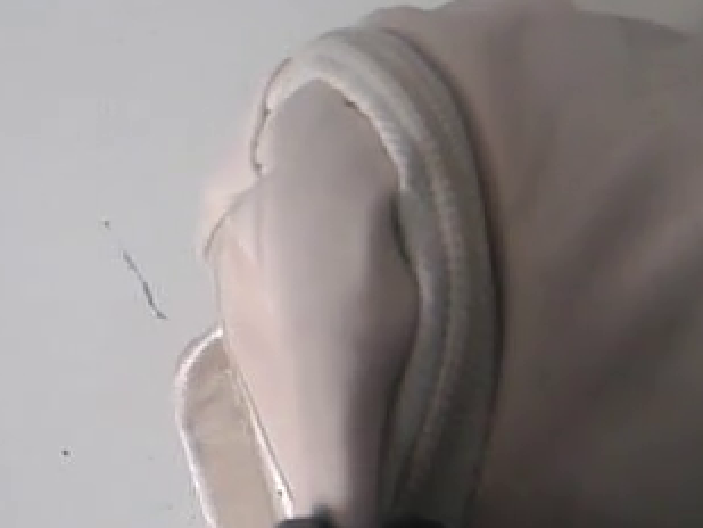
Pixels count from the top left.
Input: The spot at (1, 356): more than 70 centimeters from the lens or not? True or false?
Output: false
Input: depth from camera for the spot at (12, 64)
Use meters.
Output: roughly 0.401 meters
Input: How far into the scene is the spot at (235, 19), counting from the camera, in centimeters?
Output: roughly 36.9 centimeters
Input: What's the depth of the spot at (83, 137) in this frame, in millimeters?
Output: roughly 381 millimeters
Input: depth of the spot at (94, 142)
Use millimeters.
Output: roughly 378 millimeters
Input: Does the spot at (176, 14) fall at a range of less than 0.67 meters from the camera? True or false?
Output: true
